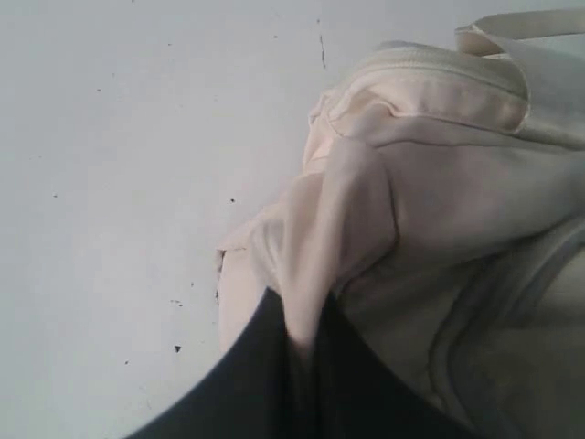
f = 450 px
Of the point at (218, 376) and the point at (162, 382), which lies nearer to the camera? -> point at (218, 376)
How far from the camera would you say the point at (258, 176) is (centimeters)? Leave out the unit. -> 34.7
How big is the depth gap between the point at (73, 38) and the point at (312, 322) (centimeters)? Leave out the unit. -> 26.5
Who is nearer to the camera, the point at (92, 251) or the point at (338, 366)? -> point at (338, 366)
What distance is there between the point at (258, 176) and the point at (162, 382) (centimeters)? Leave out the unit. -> 16.0
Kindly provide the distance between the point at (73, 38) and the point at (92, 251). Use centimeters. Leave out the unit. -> 17.2
